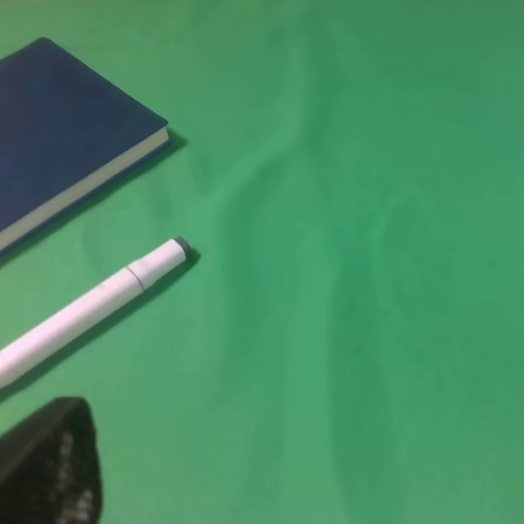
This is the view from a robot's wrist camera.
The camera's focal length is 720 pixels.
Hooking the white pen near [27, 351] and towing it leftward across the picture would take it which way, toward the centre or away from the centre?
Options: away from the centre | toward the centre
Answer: away from the centre
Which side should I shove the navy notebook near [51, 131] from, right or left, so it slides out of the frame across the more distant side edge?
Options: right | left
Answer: left
